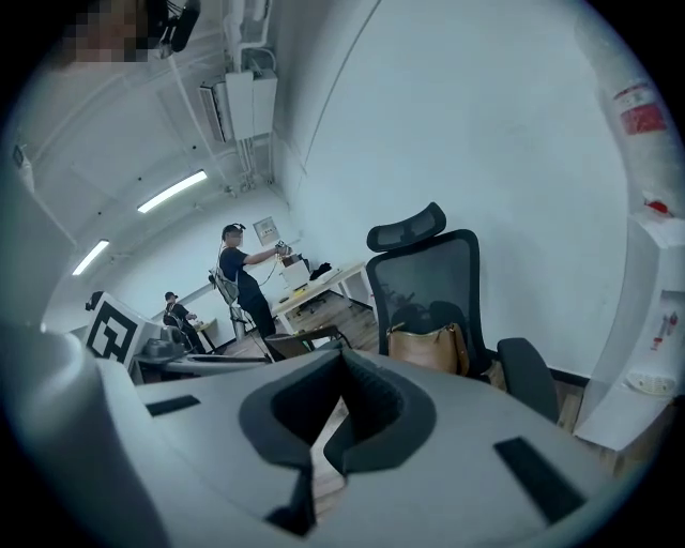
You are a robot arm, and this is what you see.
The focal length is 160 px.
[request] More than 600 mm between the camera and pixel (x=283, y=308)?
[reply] Yes.
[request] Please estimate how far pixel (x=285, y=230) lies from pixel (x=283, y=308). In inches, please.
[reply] Straight line: 104.1 in.
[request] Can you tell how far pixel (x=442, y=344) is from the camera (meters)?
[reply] Roughly 0.481 m from the viewpoint.
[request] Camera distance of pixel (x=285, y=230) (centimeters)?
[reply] Around 349.0 cm.
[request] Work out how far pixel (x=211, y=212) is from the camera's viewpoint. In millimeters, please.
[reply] Estimated at 2834 mm.
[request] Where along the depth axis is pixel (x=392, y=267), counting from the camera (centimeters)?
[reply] That's 76.1 cm.
